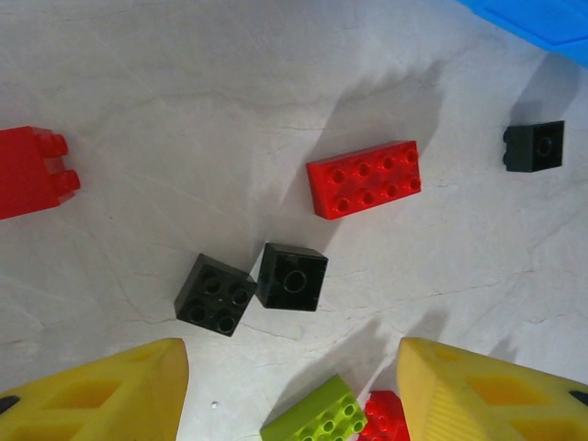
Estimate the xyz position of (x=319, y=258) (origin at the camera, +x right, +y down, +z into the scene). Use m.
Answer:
(0.017, 0.020, 0.196)

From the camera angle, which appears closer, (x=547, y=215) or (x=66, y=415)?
(x=66, y=415)

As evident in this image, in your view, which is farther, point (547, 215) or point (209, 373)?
point (547, 215)

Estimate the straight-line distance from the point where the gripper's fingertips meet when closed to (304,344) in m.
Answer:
0.15

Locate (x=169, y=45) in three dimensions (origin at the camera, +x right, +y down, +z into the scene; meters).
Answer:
(-0.057, -0.085, 0.172)

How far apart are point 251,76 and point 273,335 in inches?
5.93

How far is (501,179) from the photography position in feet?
0.87

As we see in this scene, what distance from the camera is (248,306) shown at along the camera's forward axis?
21.3 cm

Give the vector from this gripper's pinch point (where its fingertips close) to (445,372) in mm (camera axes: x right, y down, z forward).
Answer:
(30, -6, -23)

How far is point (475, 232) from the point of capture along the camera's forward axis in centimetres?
26.6

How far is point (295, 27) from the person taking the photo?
19.2 cm

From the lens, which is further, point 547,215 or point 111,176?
point 547,215

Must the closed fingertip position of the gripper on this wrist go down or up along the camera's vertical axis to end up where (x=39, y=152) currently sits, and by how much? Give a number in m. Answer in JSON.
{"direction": "up", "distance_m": 0.062}

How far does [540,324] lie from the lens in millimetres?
316

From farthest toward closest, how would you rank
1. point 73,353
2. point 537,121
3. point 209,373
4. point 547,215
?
point 547,215 > point 537,121 > point 209,373 > point 73,353

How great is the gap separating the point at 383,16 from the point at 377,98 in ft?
0.15

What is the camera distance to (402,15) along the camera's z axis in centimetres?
21.2

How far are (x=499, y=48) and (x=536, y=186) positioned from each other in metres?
0.11

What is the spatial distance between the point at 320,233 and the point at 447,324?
136 mm

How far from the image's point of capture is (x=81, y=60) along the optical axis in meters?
0.16

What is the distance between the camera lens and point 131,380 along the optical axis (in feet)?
0.22

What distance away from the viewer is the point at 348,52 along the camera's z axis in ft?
0.67

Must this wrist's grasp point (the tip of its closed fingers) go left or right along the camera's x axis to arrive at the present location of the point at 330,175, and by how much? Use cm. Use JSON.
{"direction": "right", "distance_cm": 2.1}

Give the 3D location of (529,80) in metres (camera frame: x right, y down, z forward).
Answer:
(0.174, -0.102, 0.257)

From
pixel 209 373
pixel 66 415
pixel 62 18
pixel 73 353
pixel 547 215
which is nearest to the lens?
pixel 66 415

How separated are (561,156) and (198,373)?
0.28 meters

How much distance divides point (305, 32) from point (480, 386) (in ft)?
0.61
